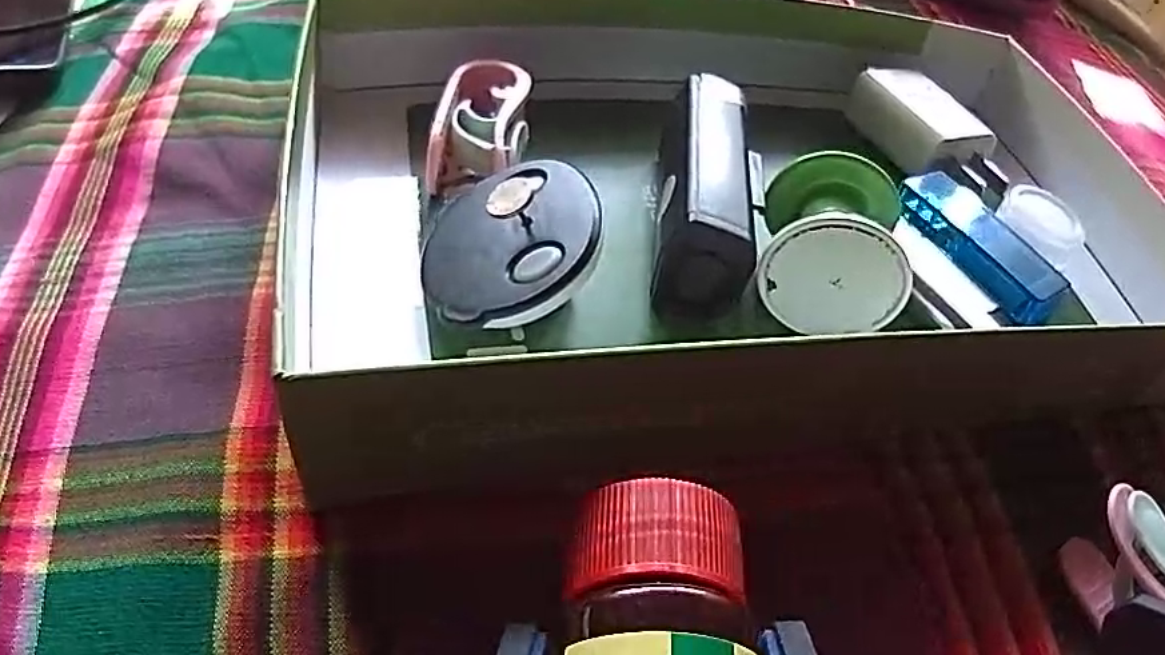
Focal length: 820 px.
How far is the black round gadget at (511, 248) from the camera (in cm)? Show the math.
Actual size ≈ 4.0 cm
Endpoints: (424, 292), (599, 205)
Apparent size = √((599 - 424)² + (292 - 205)²) = 195 px
Distance = focal length · actual size / apparent size = 820 · 4.0 / 195 = 16.8 cm
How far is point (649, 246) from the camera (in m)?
0.20
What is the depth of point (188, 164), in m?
0.19
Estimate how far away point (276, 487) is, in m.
0.14
